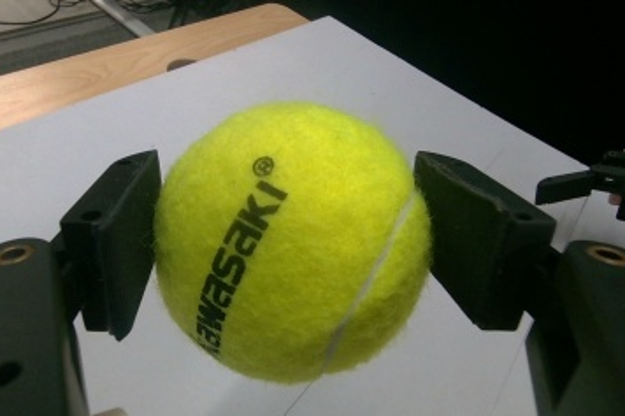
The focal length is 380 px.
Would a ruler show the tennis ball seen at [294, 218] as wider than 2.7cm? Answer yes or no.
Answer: Yes
